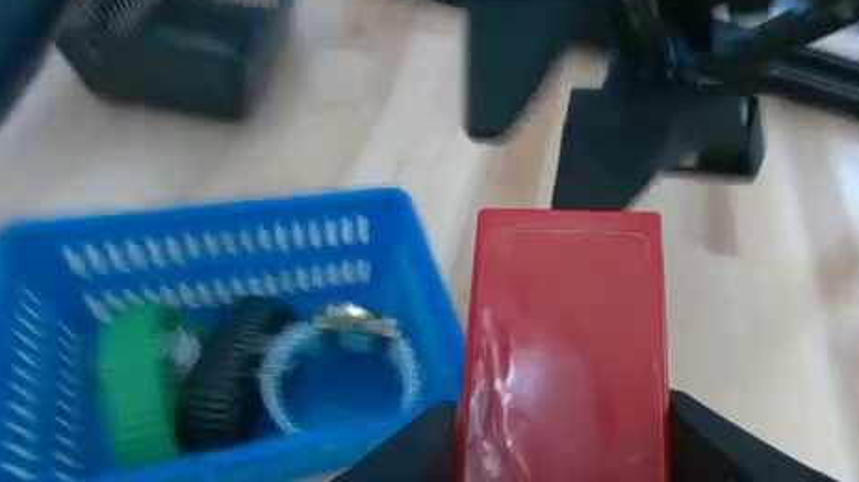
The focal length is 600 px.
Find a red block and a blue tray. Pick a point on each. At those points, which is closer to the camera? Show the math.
Red block: at (564, 432), depth ≈ 9.6 cm
Blue tray: at (318, 249), depth ≈ 27.0 cm
Compare the depths: 9.6 < 27.0
Closer to the camera: red block
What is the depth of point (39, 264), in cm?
22.2
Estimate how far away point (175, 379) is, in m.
0.220
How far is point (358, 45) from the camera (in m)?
0.434
